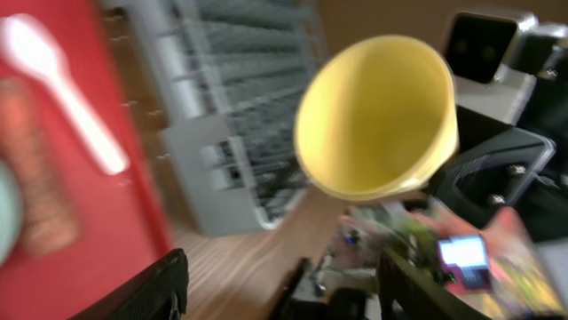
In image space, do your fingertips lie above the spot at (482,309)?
yes
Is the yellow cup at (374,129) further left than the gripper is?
no
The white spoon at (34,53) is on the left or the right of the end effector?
left
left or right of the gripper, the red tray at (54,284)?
left
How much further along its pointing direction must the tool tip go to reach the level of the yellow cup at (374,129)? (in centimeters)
8.4
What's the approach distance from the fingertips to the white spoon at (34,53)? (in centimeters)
19.8
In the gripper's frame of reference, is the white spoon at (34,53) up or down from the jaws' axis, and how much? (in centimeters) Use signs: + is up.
4.6
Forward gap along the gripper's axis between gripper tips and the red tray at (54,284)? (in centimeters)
10.3
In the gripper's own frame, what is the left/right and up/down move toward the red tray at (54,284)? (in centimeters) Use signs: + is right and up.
-19.8, -13.3
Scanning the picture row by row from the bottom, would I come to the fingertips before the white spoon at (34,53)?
yes
